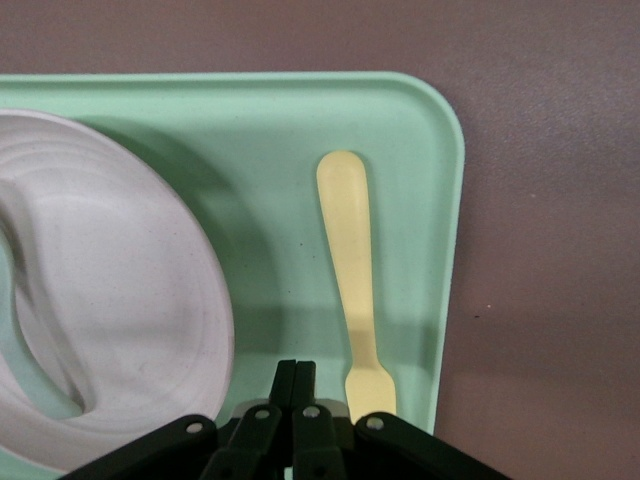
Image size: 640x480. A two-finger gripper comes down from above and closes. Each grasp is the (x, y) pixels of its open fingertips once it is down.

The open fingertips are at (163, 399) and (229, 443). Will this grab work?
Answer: No

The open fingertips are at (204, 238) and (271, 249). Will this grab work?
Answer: No

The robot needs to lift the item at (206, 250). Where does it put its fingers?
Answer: [[209, 324], [261, 332]]

